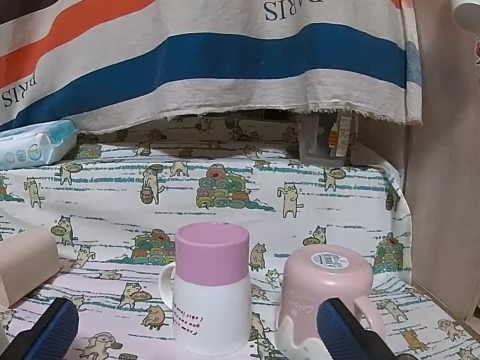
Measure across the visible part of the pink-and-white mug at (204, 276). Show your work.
Actual span ≈ 12.1 cm
Opposite edges: (203, 222), (206, 355)
Span in the image = sqrt((206 - 203)^2 + (355 - 222)^2) = 133 px
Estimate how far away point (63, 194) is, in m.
0.40
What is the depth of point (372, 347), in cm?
7.0
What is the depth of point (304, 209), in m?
0.40
